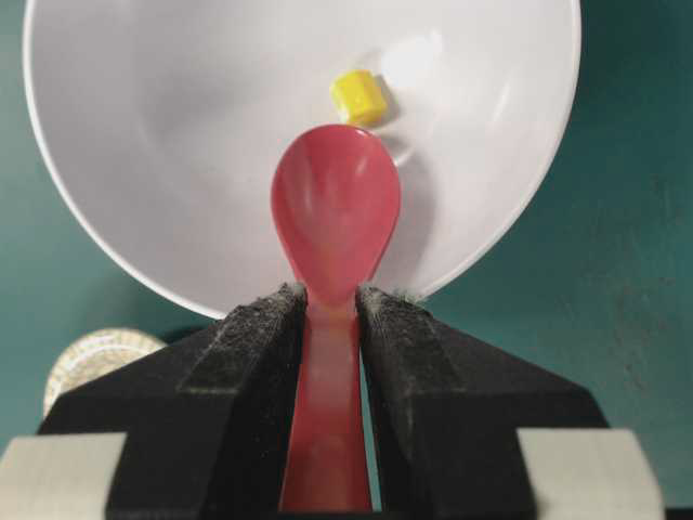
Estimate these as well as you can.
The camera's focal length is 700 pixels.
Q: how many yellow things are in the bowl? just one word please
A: one
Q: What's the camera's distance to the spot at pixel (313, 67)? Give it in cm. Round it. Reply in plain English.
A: About 24 centimetres.
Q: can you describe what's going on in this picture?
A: a gripper with black fingers is holding a pinkish red spoon over a white bowl with a small yellow piece inside. the bowl sits on a dark teal surface, and a round cream-coloured object is partly visible at the lower left.
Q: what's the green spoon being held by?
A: the spoon is actually pinkish red, and it's held between the gripper's black fingers.
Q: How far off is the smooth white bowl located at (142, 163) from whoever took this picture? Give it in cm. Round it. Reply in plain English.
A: Maybe 22 centimetres.
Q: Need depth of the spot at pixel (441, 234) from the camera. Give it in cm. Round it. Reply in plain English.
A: Maybe 21 centimetres.
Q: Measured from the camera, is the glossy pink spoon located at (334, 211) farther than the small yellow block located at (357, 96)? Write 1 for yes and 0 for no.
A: 0
